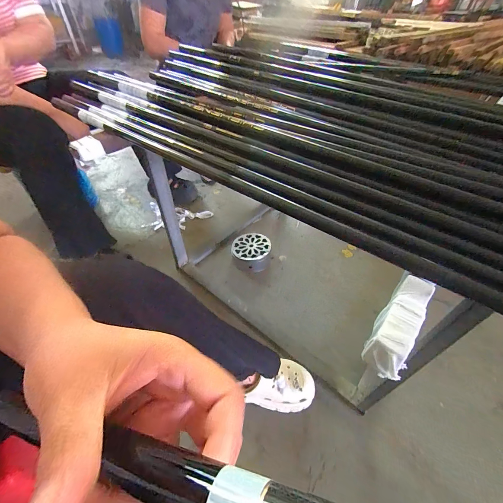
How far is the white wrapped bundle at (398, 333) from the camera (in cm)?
21.0
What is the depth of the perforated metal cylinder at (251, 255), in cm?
93.6
